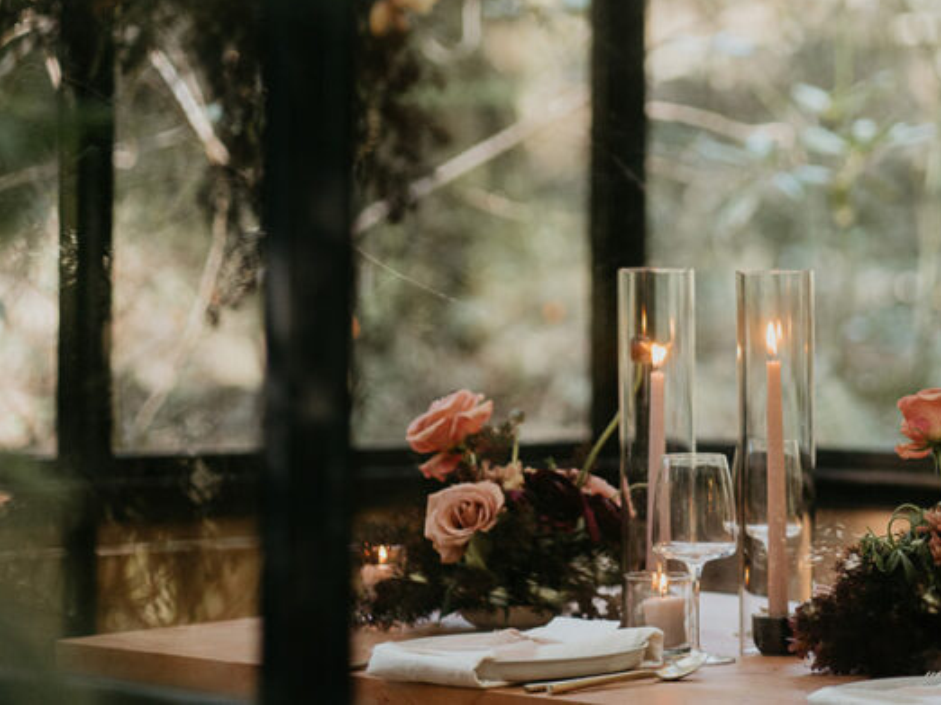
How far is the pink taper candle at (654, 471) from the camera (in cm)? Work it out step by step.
Opposite edges: (659, 343), (652, 572)
True size ≈ 28.0 cm
Size in the image = √((659 − 652)² + (572 − 343)²) = 229 px
Focal length ≈ 2030 px
Distance from the camera = focal length × true size ÷ size in the image = 2030 × 28.0 ÷ 229 = 248.2 cm
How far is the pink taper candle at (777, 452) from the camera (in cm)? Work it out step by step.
Opposite edges: (774, 322), (779, 618)
True size ≈ 36.7 cm
Size in the image = √((779 − 774)² + (618 − 322)²) = 296 px
Distance from the camera = focal length × true size ÷ size in the image = 2030 × 36.7 ÷ 296 = 251.7 cm
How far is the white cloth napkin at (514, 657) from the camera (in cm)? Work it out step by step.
Opposite edges: (365, 674), (663, 637)
True size ≈ 34.0 cm
Size in the image = √((663 − 365)² + (674 − 637)²) = 300 px
Distance from the camera = focal length × true size ÷ size in the image = 2030 × 34.0 ÷ 300 = 230.1 cm
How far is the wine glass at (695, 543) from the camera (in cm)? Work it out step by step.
Opposite edges: (695, 452), (695, 649)
True size ≈ 24.3 cm
Size in the image = 649 − 452 = 197 px
Distance from the camera = focal length × true size ÷ size in the image = 2030 × 24.3 ÷ 197 = 250.4 cm
